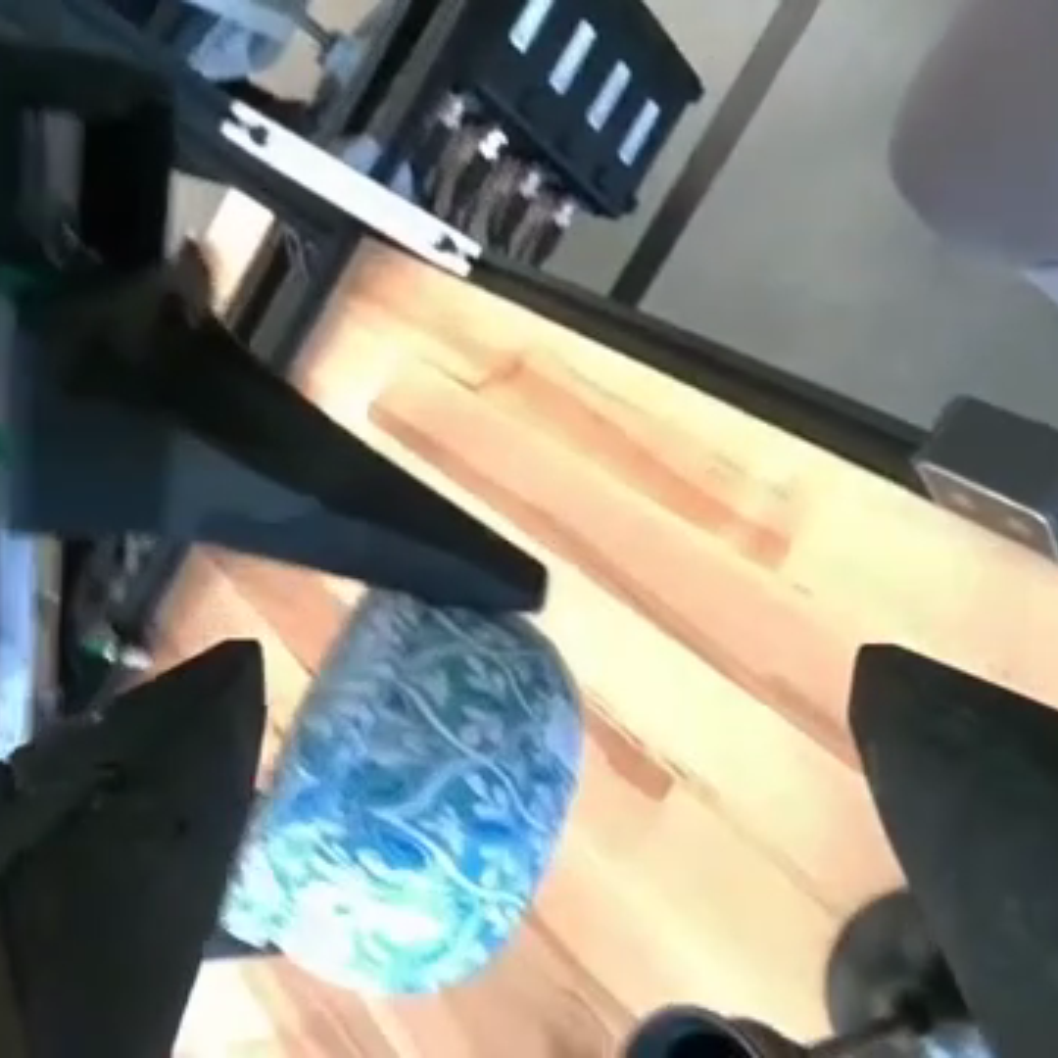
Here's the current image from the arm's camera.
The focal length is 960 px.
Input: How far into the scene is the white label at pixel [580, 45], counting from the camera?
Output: around 65.1 centimeters
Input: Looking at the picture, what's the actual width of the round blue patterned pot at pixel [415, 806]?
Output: around 3.8 centimeters
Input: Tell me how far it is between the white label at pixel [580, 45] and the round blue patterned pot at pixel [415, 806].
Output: around 65.1 centimeters
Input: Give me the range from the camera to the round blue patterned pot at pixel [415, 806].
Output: around 12.2 centimeters
